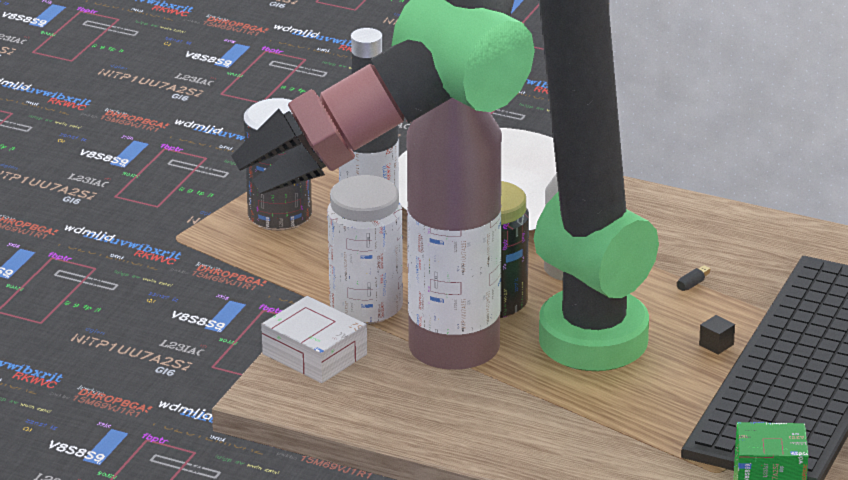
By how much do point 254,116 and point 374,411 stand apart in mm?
382

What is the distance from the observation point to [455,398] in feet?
9.61

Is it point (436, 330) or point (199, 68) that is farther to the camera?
point (199, 68)

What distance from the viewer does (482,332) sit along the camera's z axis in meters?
2.96

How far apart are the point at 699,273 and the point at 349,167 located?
362mm

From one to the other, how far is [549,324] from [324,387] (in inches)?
8.75

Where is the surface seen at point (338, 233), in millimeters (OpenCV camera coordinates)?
(-82, -6, 2986)

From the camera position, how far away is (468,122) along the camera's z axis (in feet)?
9.34

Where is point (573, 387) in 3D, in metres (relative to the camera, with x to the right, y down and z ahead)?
(0.141, 0.139, 2.943)

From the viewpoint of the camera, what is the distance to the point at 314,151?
2556mm

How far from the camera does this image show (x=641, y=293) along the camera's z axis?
121.27 inches

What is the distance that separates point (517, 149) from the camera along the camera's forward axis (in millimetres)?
3295

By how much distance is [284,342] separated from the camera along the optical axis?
9.722 feet

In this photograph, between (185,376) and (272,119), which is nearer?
(272,119)

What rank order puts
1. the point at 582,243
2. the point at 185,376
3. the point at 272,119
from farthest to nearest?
1. the point at 185,376
2. the point at 582,243
3. the point at 272,119

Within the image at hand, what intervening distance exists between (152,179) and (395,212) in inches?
76.19

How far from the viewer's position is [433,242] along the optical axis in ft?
9.51
